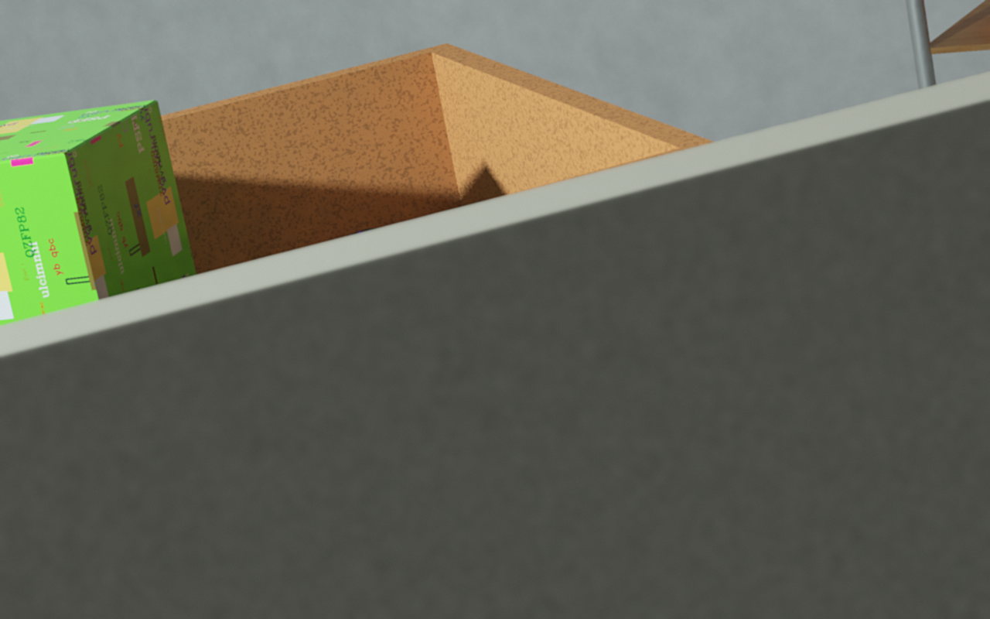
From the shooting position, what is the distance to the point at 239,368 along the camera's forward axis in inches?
18.65

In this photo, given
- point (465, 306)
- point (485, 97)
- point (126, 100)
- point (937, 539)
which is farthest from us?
point (126, 100)

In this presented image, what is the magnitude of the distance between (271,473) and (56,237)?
1.844ft

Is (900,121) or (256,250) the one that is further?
(256,250)

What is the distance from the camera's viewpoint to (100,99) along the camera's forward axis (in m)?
3.990

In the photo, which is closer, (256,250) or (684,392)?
(684,392)

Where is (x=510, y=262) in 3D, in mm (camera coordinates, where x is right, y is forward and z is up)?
(3, 484, 8)

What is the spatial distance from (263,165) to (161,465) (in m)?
0.747

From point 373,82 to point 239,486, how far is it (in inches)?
29.74

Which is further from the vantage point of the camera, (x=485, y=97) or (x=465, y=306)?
(x=485, y=97)

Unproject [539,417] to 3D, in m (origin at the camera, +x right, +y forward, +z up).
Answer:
(0.008, 0.491, -0.019)

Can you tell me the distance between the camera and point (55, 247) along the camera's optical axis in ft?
3.368

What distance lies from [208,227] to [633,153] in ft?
0.852

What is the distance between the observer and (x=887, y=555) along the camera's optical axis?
20.36 inches

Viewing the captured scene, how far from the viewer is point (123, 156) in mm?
1059

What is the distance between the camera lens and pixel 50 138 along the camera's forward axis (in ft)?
3.445

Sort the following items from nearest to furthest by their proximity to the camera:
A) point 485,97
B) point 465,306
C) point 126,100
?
point 465,306 < point 485,97 < point 126,100

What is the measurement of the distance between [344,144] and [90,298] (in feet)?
0.730

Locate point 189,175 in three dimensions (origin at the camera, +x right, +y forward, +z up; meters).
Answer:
(-0.132, 1.203, 0.058)

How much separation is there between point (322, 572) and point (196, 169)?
73.2cm

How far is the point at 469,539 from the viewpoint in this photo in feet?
1.616

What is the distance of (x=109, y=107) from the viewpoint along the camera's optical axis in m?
1.096

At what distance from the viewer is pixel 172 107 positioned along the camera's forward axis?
12.912 feet
